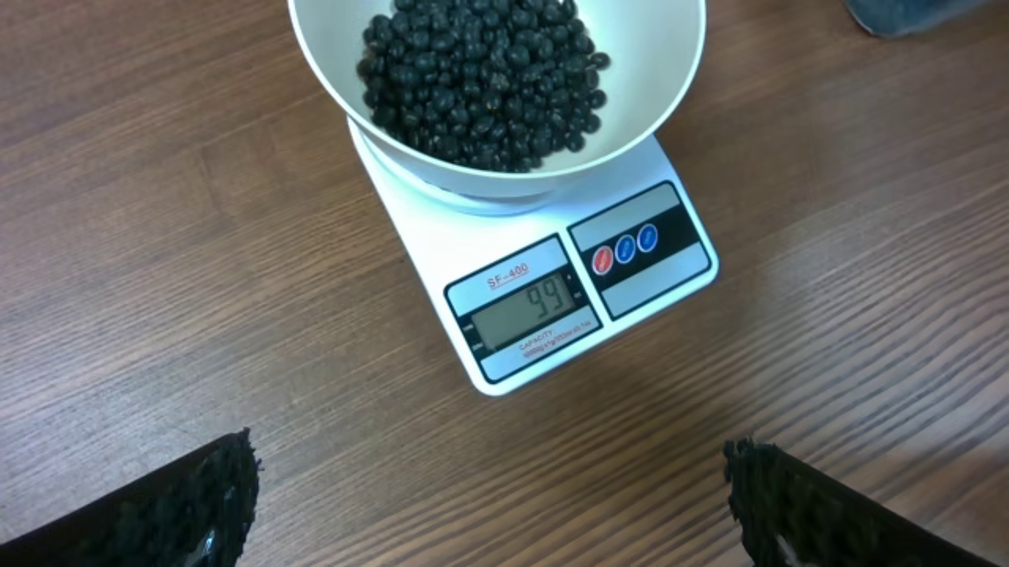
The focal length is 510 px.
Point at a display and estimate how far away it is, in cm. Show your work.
Location: (538, 304)
Edges: (479, 335), (566, 291)
Span in the image = sqrt((566 - 479)^2 + (335 - 291)^2) = 97 px
Real span ≈ 5.1 cm
Depth = focal length * real span / span in the image = 510 * 5.1 / 97 = 26.8 cm
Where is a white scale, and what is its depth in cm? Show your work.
Location: (547, 270)
Edges: (416, 264), (657, 143)
Span in the image = sqrt((657 - 416)^2 + (264 - 143)^2) = 270 px
Real span ≈ 14.8 cm
Depth = focal length * real span / span in the image = 510 * 14.8 / 270 = 28.0 cm
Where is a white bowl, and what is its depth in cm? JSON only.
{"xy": [647, 30], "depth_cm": 24.2}
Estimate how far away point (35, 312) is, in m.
0.253
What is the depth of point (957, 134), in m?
0.340
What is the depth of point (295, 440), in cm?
25.5
